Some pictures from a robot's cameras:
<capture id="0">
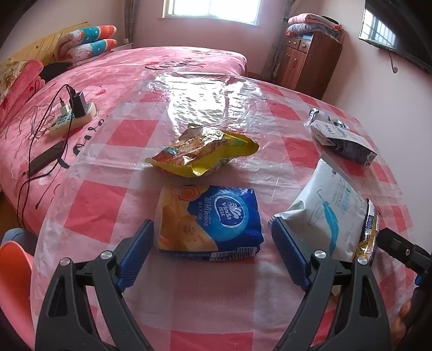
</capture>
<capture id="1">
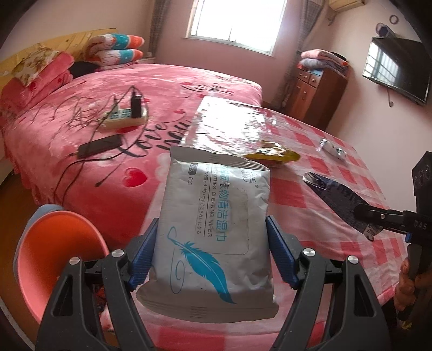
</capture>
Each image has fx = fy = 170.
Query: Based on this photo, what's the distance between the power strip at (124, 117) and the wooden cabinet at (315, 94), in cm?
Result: About 162.3 cm.
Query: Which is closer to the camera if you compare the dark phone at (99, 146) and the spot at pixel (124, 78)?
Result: The dark phone at (99, 146).
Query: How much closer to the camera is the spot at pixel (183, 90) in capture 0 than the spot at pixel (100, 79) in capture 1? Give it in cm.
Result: 62.6 cm.
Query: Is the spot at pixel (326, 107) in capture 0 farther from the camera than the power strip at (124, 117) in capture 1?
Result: Nope.
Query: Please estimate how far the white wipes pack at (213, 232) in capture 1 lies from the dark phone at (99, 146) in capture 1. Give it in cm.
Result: About 43.2 cm.
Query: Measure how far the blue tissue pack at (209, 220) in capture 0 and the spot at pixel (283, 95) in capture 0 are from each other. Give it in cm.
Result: About 34.3 cm.
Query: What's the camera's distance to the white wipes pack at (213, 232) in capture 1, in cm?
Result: About 10.0 cm.
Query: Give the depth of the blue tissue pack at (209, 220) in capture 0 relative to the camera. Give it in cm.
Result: About 10.7 cm.
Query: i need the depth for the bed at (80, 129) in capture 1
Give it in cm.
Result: About 41.7 cm.
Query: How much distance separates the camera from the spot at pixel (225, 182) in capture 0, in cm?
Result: About 15.3 cm.
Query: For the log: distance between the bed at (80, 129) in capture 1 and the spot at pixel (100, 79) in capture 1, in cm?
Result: About 87.1 cm.
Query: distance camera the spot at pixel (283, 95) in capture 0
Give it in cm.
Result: About 32.1 cm.
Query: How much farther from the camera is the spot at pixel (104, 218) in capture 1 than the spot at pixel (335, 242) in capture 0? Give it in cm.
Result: 17.7 cm.
